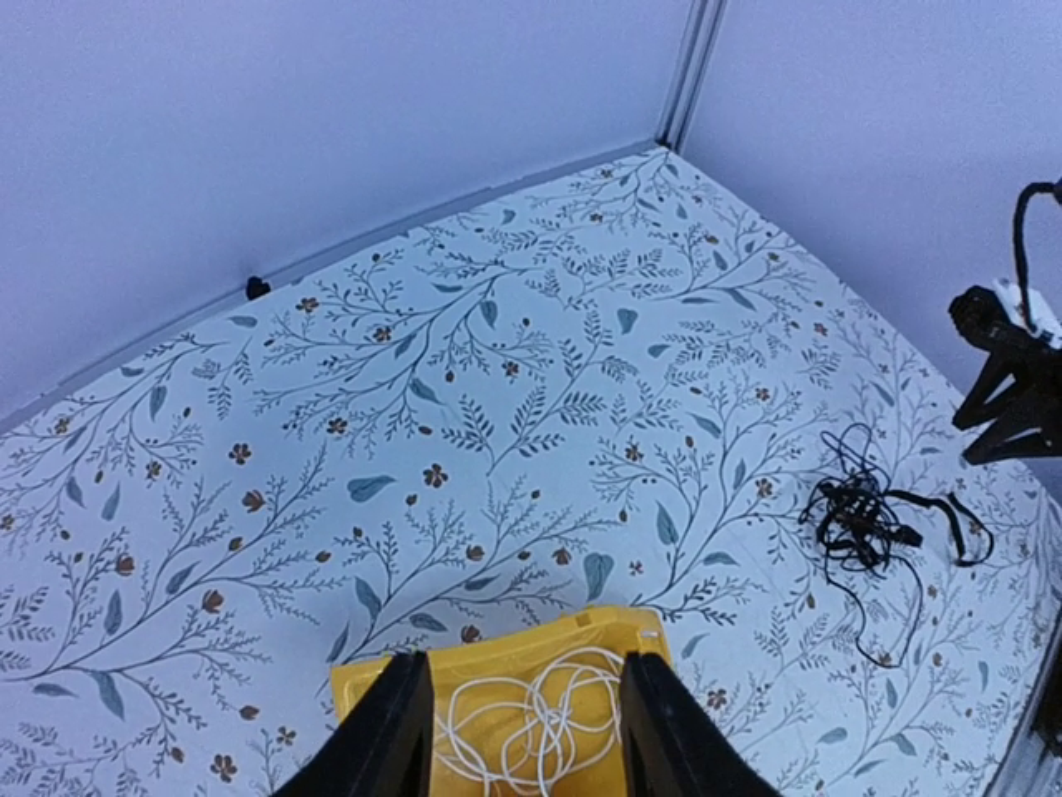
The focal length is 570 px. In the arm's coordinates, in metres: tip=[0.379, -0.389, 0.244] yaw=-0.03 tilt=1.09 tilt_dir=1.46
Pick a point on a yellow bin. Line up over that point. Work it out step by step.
Yellow bin: at (624, 631)
Going straight down, the gripper lands at: (472, 726)
Gap right in the picture ≈ 0.077 m
Gap up in the picture ≈ 0.049 m
Picture right, in the arm's axes = (cos(yaw), sin(yaw)) = (cos(-0.03), sin(-0.03)) = (1.000, -0.030)
Picture up, in the arm's axes = (-sin(yaw), cos(yaw)) = (0.030, 1.000)
Move = gap right × picture right + gap up × picture up = 0.077 × (1.000, -0.030) + 0.049 × (0.030, 1.000) = (0.078, 0.047) m
New position = tip + move = (0.379, -0.389) + (0.078, 0.047) = (0.457, -0.342) m
Length of the move = √(0.078² + 0.047²) = 0.091 m
Lined up already (within 0.02 m)? 0.091 ≥ 0.02, so no
